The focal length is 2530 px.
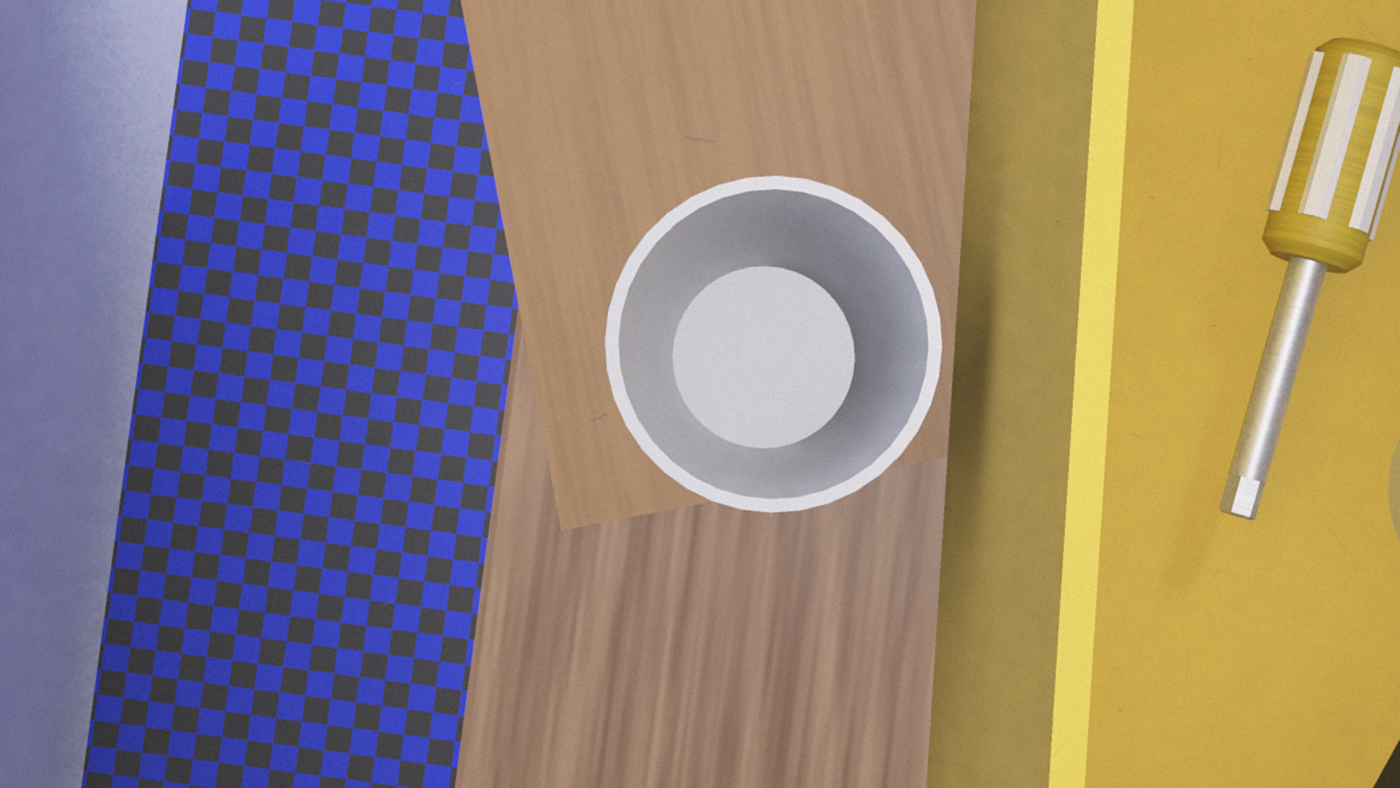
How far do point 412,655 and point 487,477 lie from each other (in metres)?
0.11

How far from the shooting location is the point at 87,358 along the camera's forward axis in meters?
1.33

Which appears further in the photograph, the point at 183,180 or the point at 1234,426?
the point at 183,180

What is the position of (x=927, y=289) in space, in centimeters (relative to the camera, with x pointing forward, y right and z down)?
(57.9, 5.2, -2.4)

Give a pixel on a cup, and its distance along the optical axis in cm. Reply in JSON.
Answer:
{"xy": [773, 344], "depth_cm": 66.6}

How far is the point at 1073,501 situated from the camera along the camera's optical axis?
0.45 meters

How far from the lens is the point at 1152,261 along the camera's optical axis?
2.191 feet

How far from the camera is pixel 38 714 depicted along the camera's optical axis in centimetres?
132.1

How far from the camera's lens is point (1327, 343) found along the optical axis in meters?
0.67

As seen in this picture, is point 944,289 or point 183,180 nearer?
point 944,289

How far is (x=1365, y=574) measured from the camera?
2.185 ft

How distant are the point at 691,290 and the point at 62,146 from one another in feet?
2.14

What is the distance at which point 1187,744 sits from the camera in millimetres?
665

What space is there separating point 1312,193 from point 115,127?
82.7 cm

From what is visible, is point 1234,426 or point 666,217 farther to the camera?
point 1234,426

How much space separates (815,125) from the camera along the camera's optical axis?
67.1 cm

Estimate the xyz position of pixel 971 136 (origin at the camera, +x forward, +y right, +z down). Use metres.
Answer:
(0.662, 0.071, -0.067)

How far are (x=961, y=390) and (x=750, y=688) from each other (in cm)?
9.8
